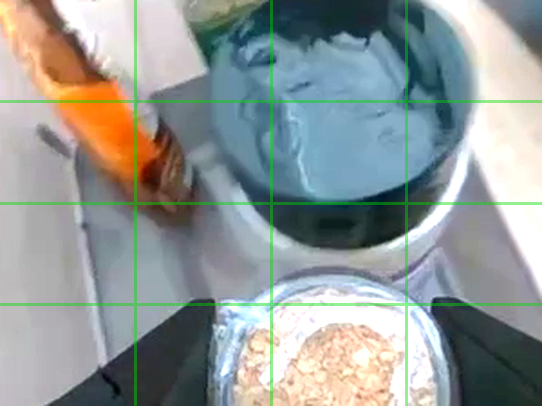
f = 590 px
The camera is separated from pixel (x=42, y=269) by 22.2 centimetres.
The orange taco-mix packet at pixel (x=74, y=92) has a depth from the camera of 14.3 centimetres.
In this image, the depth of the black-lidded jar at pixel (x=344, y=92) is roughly 9.9 centimetres.
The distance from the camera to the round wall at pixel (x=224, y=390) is 8.6 centimetres.
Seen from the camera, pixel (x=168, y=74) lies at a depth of 24.9 centimetres.
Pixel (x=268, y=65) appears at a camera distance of 10.4 centimetres.
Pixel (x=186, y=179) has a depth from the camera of 20.4 centimetres.
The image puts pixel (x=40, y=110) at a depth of 25.1 centimetres.
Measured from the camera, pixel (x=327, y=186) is 9.2 centimetres away.
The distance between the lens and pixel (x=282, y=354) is 8.7 centimetres.
